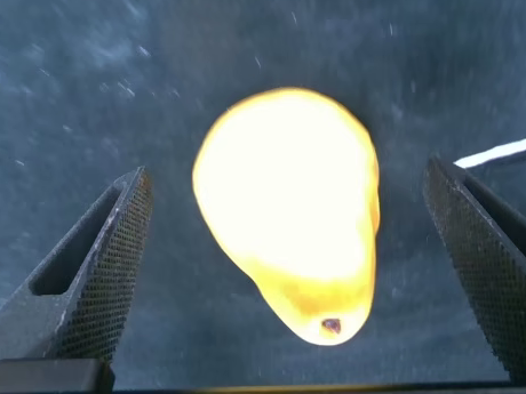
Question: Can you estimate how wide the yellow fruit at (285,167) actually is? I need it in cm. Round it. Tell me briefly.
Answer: My estimate is 7 cm.

